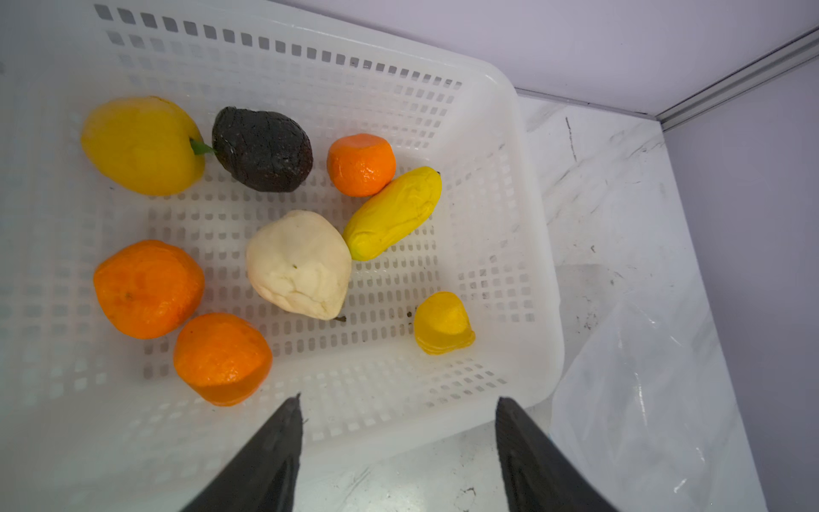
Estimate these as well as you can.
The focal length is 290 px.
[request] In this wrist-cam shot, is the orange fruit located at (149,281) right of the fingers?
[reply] no
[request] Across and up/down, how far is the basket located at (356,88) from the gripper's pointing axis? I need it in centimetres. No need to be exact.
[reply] You'd move 3 centimetres to the left and 9 centimetres up.
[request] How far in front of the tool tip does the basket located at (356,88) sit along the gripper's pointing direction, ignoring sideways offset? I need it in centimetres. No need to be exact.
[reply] Roughly 21 centimetres ahead of the tips.
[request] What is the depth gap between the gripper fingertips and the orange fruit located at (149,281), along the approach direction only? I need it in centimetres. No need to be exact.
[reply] Still 10 centimetres.
